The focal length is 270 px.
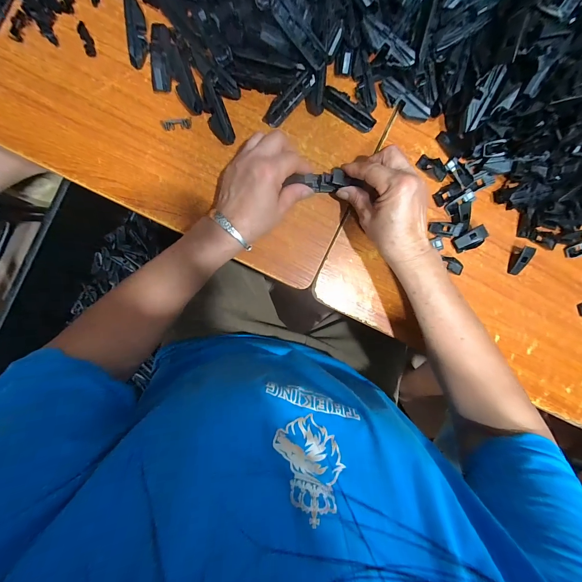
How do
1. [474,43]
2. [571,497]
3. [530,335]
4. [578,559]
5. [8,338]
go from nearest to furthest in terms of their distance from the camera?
[578,559], [571,497], [474,43], [530,335], [8,338]

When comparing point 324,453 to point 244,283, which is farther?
point 244,283

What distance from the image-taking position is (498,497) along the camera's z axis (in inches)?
8.97

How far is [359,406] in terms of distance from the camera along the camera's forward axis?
266mm

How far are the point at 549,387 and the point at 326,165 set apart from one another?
1.530 feet

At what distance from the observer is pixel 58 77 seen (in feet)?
1.05

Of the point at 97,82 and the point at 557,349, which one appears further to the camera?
the point at 557,349

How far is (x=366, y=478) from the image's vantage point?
0.662 ft

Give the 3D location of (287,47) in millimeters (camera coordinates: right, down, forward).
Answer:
(-4, -279, 307)

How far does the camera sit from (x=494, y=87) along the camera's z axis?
31.1 cm

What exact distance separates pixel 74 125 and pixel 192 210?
17.0 cm

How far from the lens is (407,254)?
0.29 meters

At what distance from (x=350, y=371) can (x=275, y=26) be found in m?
0.43

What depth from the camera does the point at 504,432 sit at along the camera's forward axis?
0.865 feet

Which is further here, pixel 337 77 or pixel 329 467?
pixel 337 77

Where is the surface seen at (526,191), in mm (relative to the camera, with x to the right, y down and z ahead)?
(312, -132, 354)

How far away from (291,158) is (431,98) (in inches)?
8.26

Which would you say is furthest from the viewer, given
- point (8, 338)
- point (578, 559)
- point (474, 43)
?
point (8, 338)

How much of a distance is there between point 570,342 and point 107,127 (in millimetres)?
709

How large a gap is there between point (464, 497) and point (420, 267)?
0.21 meters

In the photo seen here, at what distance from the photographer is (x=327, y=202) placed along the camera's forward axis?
1.151ft

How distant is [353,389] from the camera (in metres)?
0.30

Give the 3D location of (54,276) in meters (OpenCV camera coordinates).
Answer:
(-0.575, -0.034, 0.649)
